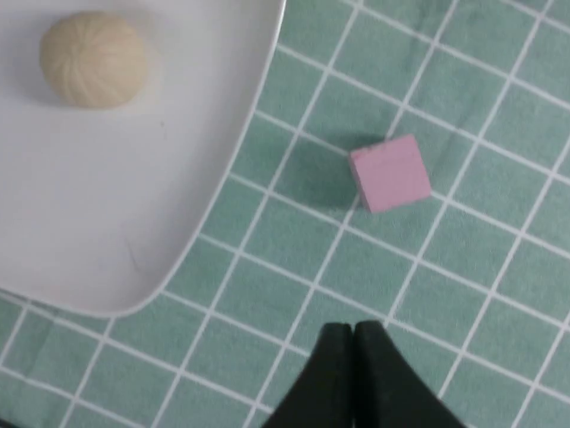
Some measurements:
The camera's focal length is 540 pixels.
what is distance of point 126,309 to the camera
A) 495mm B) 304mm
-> B) 304mm
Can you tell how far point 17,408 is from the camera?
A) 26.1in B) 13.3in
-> B) 13.3in
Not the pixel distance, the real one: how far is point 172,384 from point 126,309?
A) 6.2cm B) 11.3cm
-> A) 6.2cm
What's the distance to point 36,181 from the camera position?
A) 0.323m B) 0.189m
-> A) 0.323m
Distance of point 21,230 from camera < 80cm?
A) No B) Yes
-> B) Yes
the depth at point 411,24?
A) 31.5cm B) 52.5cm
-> A) 31.5cm
